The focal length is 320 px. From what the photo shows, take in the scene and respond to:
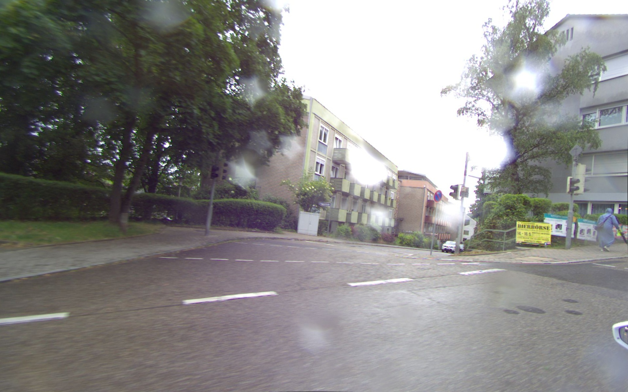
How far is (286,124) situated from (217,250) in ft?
16.6

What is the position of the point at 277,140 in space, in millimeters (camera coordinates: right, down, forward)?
(-1409, -2001, 11585)

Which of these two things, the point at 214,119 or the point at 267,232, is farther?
the point at 267,232

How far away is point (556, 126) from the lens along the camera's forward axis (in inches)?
729

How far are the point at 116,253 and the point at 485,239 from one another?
570 inches

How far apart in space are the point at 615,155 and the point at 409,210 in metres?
38.2

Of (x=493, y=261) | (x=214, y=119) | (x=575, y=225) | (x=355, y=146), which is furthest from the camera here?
(x=355, y=146)

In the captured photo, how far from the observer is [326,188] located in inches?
962

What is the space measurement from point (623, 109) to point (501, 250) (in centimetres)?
1764

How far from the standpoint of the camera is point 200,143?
10201 mm

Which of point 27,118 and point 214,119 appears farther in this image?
point 27,118

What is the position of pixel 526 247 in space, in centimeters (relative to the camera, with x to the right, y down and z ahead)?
(773, 172, 1182)

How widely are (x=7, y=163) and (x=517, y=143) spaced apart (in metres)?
28.2

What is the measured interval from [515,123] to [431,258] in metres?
15.1

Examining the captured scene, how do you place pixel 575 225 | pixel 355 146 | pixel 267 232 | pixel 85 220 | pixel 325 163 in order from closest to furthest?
pixel 85 220 < pixel 575 225 < pixel 267 232 < pixel 325 163 < pixel 355 146

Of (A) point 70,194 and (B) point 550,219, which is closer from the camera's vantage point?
(A) point 70,194

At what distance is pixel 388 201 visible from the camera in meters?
45.5

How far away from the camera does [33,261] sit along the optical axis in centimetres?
691

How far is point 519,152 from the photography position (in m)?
20.2

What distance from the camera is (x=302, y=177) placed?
24095 millimetres

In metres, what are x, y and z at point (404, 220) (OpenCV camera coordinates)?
(15.38, 3.82, 56.52)

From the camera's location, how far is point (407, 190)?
56.7 meters

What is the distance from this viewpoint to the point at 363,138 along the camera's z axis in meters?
38.5
